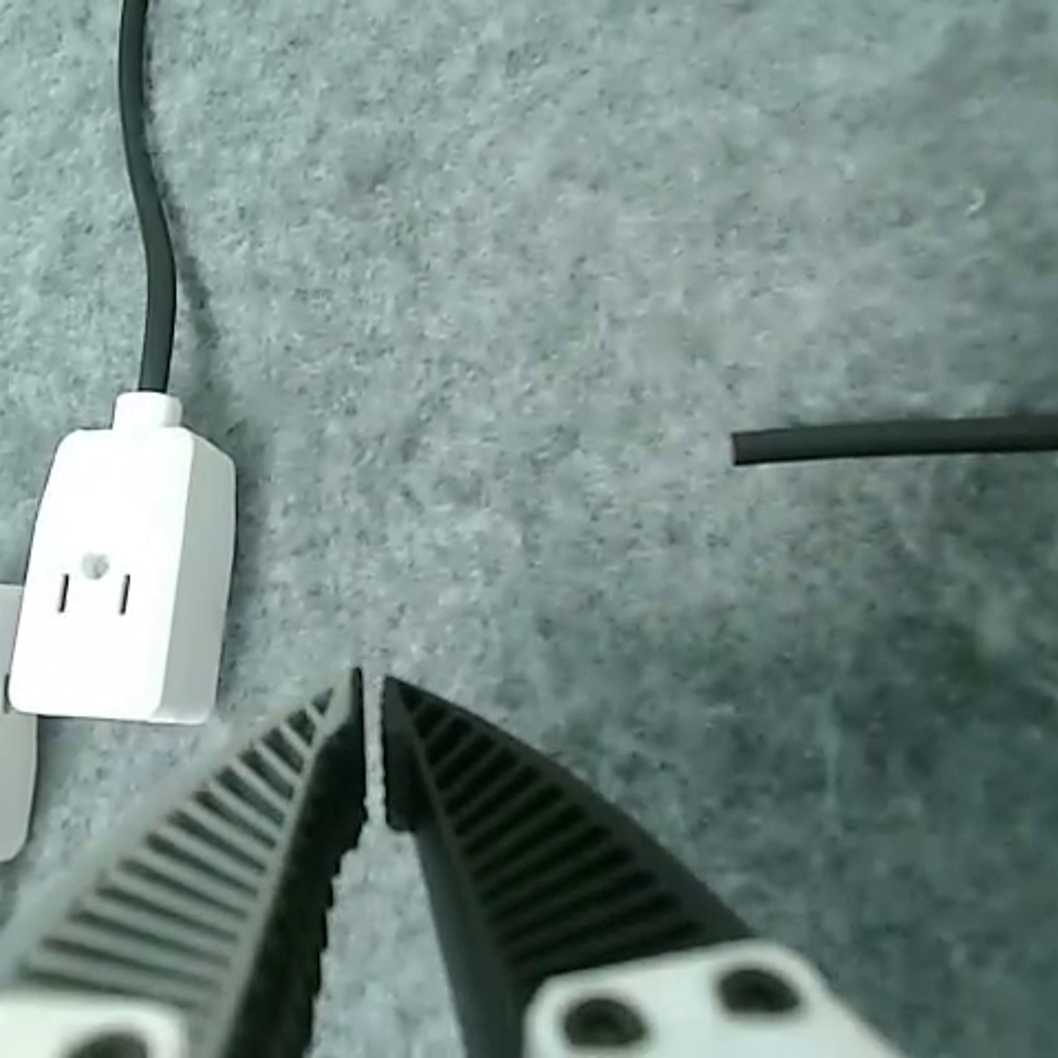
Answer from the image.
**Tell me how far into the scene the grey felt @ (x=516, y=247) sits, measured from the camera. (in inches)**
About 7.0 inches from the camera.

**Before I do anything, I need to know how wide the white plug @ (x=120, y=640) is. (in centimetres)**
That'd be about 3.4 centimetres.

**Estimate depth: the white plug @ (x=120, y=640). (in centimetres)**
Around 16.2 centimetres.

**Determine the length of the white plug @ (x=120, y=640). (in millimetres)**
About 57 millimetres.

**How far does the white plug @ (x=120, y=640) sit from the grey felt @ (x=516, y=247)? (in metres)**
That's roughly 0.095 metres.

